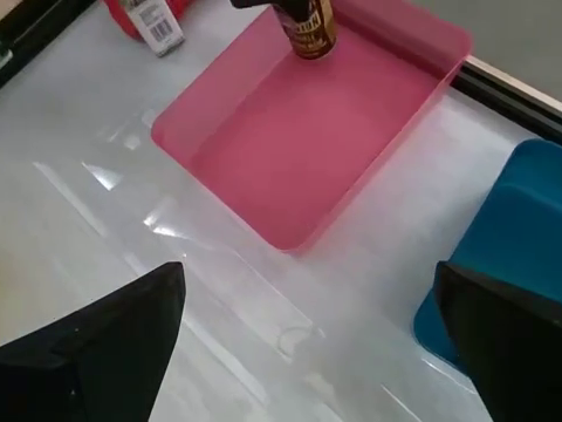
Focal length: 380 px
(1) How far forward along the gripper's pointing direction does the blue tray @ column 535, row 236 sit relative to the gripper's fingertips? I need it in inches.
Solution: 7.9 in.
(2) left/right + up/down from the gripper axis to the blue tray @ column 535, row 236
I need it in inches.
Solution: 8.3 in to the right and 3.0 in down.
